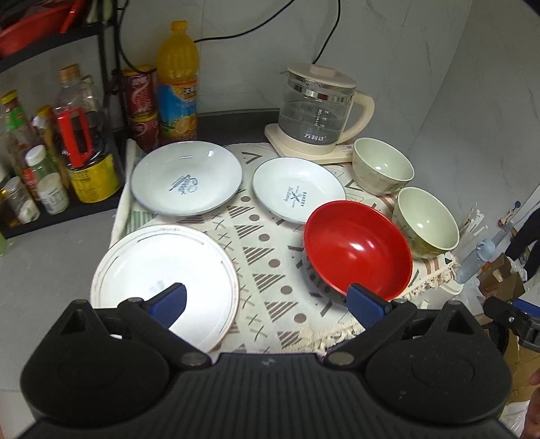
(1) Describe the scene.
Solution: A table covered with a patterned cloth holds white plates, a red bowl, two pale bowls and a clear kitchen appliance with a handle. Bottles and cans stand on a dark rack at the left, against a gray wall. Black gripper parts fill the bottom of the view.
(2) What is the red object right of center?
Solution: A red bowl
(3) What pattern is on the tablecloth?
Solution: It has small floral and leafy motifs in rows on a white background.
(4) How far away does the surface at (94, 179) sit from the point where this was shot in m? Number only.
Solution: 0.320
(5) So how far away from us is the big plate located at (162, 274) in this picture in m? Number only.
Solution: 0.314
(6) Distance of the surface at (187, 181) from the lens in m? Number only.
Solution: 0.436
(7) In the actual world, the surface at (95, 91) is how far from the big plate located at (162, 274) in m? Number only.
Solution: 0.293
